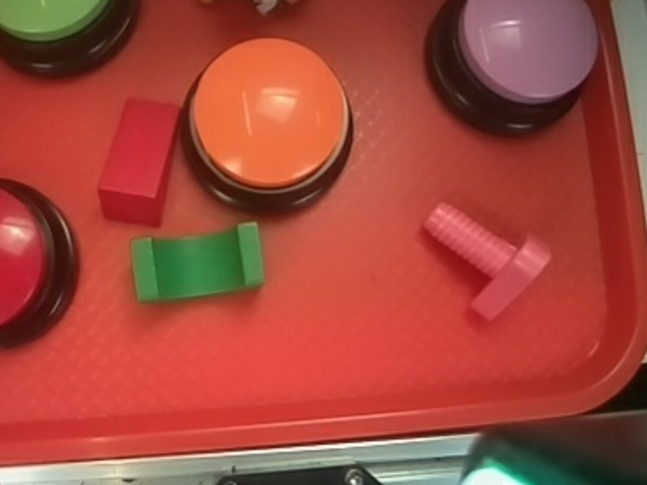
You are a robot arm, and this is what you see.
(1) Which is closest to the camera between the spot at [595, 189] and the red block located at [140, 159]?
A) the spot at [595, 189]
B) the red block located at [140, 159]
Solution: B)
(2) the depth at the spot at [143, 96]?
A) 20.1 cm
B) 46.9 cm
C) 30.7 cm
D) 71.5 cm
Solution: C)
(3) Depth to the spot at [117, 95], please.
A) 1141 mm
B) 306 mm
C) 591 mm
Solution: B)
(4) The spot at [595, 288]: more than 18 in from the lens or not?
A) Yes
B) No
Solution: B)
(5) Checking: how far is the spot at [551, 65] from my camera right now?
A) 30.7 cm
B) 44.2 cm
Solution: A)
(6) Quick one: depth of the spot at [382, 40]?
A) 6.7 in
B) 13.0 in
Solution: B)
